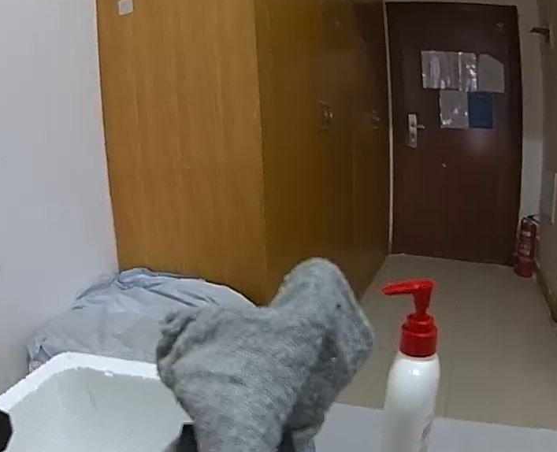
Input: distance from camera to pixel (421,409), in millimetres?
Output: 317 mm
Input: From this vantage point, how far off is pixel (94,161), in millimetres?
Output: 1561 mm
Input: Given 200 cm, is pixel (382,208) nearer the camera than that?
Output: No
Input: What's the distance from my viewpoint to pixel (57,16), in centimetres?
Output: 134.7 cm
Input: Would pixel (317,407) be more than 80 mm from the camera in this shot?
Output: Yes
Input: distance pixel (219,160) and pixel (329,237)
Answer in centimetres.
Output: 83.2 cm
